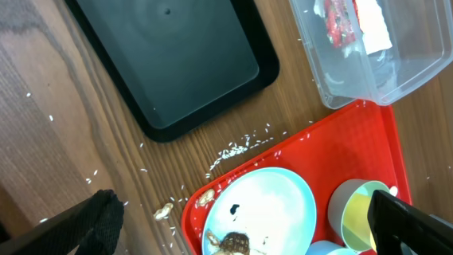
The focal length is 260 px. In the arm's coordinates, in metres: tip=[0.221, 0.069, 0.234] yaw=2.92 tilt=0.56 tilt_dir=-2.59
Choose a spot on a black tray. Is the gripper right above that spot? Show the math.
Black tray: at (219, 80)
Going straight down, the gripper lands at: (162, 124)
Offset right in the image ≈ 0.074 m
Offset up in the image ≈ 0.057 m
Image right, in the arm's axes = (cos(yaw), sin(yaw)) = (cos(2.92), sin(2.92)) = (-0.976, 0.220)
Image up, in the arm's axes = (-sin(yaw), cos(yaw)) = (-0.220, -0.976)
Move = offset right × image right + offset up × image up = 0.074 × (-0.976, 0.220) + 0.057 × (-0.220, -0.976) = (-0.085, -0.039) m
Target = tip + move = (0.221, 0.069) + (-0.085, -0.039) = (0.136, 0.030) m
Distance to move = √((-0.085)² + (-0.039)²) = 0.094 m
Lined up (within 0.02 m)? 0.094 ≥ 0.02, so no
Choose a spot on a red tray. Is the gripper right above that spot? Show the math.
Red tray: at (345, 148)
Going straight down, the gripper lands at: (162, 124)
Offset right in the image ≈ 0.302 m
Offset up in the image ≈ -0.054 m
Image right, in the arm's axes = (cos(yaw), sin(yaw)) = (cos(2.92), sin(2.92)) = (-0.976, 0.220)
Image up, in the arm's axes = (-sin(yaw), cos(yaw)) = (-0.220, -0.976)
Move = offset right × image right + offset up × image up = 0.302 × (-0.976, 0.220) + (-0.054) × (-0.220, -0.976) = (-0.283, 0.119) m
Target = tip + move = (0.221, 0.069) + (-0.283, 0.119) = (-0.062, 0.188) m
Distance to move = √((-0.283)² + 0.119²) = 0.307 m
Lined up (within 0.02 m)? 0.307 ≥ 0.02, so no
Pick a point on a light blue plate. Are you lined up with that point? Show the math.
Light blue plate: at (274, 217)
Going straight down, the gripper lands at: (162, 124)
Offset right in the image ≈ 0.160 m
Offset up in the image ≈ -0.149 m
Image right, in the arm's axes = (cos(yaw), sin(yaw)) = (cos(2.92), sin(2.92)) = (-0.976, 0.220)
Image up, in the arm's axes = (-sin(yaw), cos(yaw)) = (-0.220, -0.976)
Move = offset right × image right + offset up × image up = 0.160 × (-0.976, 0.220) + (-0.149) × (-0.220, -0.976) = (-0.123, 0.181) m
Target = tip + move = (0.221, 0.069) + (-0.123, 0.181) = (0.098, 0.250) m
Distance to move = √((-0.123)² + 0.181²) = 0.219 m
Lined up (within 0.02 m)? 0.219 ≥ 0.02, so no
